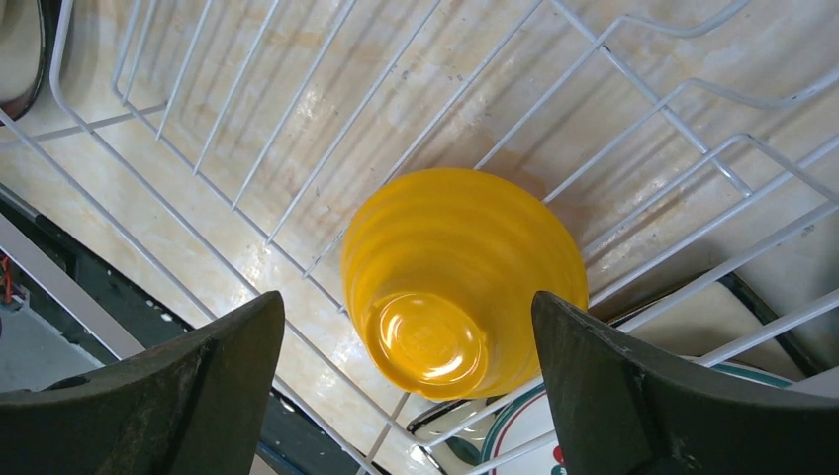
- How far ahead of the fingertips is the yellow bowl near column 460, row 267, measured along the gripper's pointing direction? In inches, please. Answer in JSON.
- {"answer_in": 0.8}
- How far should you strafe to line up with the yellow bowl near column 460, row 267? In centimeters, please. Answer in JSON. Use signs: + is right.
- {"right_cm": 2.0}
